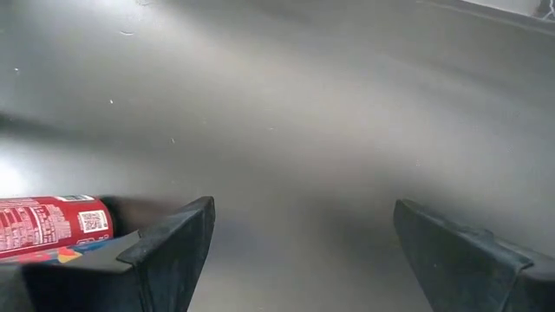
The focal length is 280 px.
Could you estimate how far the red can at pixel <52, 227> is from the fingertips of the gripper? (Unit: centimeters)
19.1
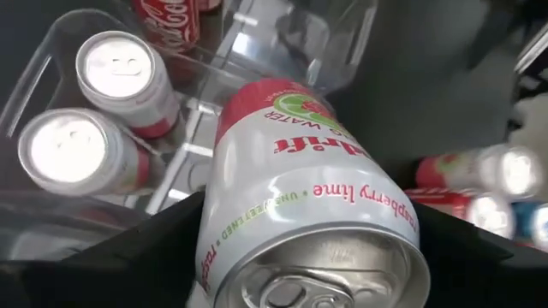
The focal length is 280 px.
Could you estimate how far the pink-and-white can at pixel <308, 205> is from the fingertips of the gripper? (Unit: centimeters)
4.5
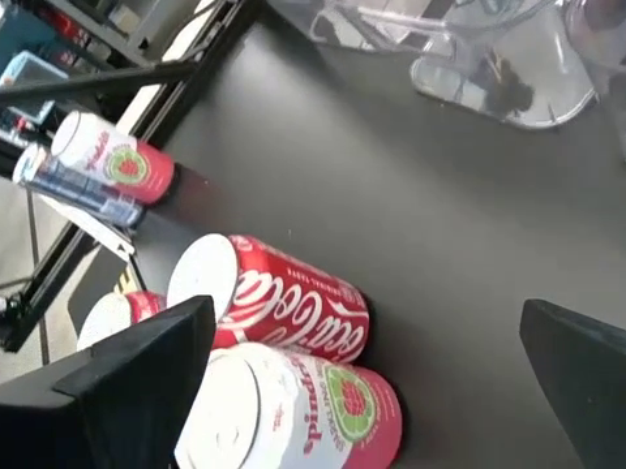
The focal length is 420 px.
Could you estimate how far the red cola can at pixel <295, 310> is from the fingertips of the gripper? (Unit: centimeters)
12.4
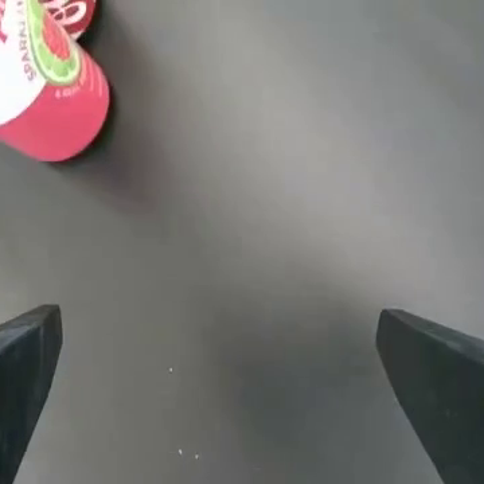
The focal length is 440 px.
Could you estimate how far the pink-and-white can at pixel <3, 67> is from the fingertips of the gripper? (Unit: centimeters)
13.4
